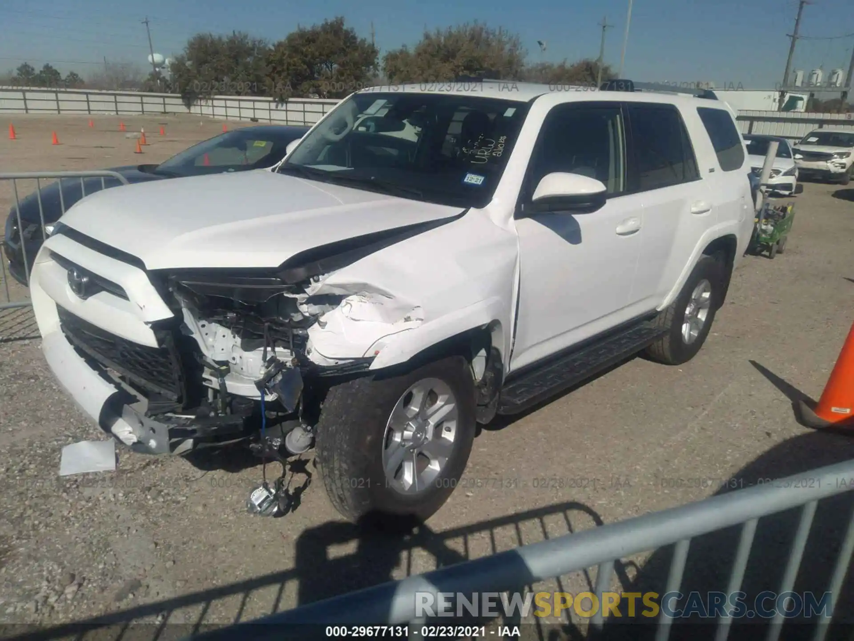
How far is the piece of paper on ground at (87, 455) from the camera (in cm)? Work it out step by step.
Edges: (60, 460), (116, 454)
Physical size ≈ 31.8 cm
Size in pixels = √((116 − 60)² + (460 − 454)²) = 56 px
Focal length ≈ 680 px
Depth = focal length × physical size ÷ size in pixels = 680 × 31.8 ÷ 56 = 386.1 cm
